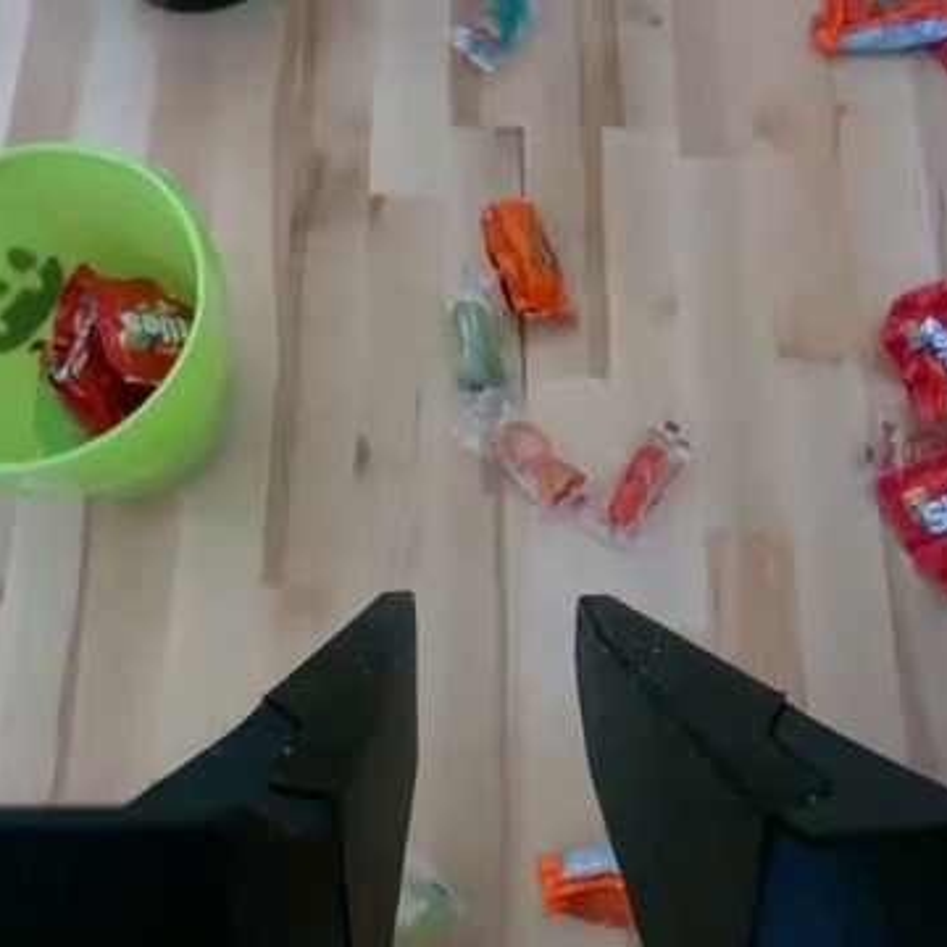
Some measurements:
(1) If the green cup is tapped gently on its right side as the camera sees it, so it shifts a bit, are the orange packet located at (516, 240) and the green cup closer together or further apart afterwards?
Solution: further apart
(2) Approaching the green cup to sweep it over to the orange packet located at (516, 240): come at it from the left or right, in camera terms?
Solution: left
